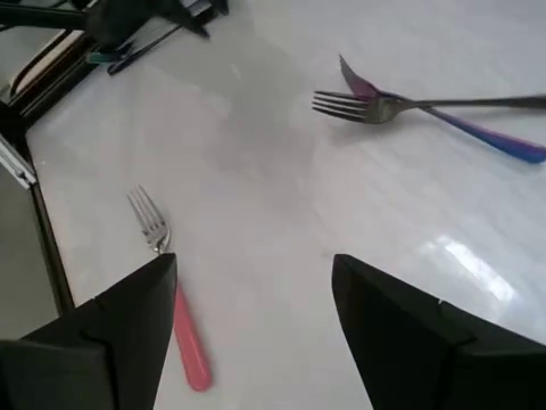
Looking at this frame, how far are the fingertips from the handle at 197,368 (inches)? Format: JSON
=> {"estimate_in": 8.4}
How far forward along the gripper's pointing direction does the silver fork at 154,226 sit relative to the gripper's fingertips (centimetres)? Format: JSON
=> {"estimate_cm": 25.1}
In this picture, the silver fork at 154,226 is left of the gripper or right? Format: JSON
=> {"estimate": "left"}
